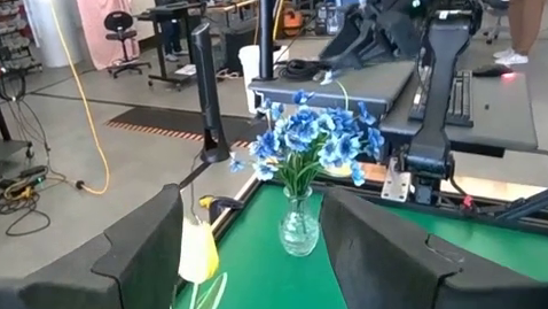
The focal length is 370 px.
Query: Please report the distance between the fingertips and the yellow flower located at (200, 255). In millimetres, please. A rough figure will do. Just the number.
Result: 214
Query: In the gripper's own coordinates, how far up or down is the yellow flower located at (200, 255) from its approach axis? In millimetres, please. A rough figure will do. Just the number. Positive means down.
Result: 141
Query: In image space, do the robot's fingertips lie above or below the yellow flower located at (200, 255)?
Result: above
